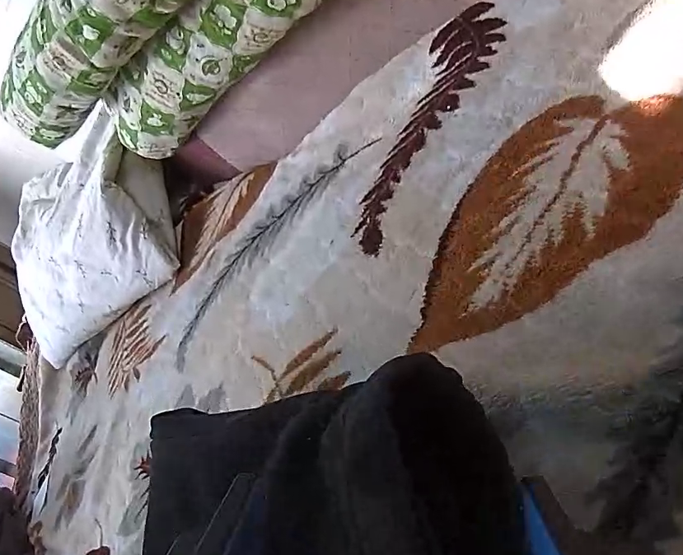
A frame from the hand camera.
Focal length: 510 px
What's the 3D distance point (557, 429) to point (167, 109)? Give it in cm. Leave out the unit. 42.3
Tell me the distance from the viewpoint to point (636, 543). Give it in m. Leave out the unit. 0.114
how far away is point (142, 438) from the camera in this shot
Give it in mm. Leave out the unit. 416
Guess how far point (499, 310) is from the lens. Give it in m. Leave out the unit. 0.201
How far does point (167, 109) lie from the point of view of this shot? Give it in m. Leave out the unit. 0.436
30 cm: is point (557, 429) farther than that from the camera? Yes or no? No.
